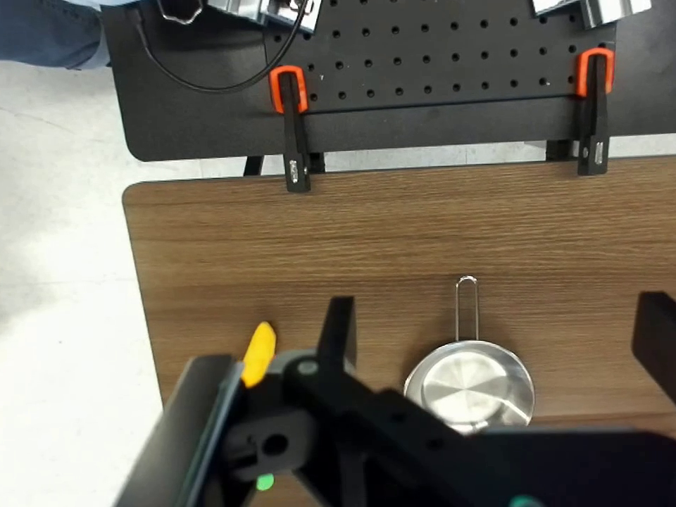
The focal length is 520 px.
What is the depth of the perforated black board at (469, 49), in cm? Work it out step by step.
Physical span ≈ 28.3 cm
Edge pixels: (286, 57), (613, 43)
Apparent span = √((613 − 286)² + (57 − 43)²) = 327 px
Distance = focal length × physical span ÷ apparent span = 520 × 28.3 ÷ 327 = 45.0 cm
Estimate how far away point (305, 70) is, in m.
0.451
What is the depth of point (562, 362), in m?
0.548
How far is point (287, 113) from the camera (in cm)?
44.7
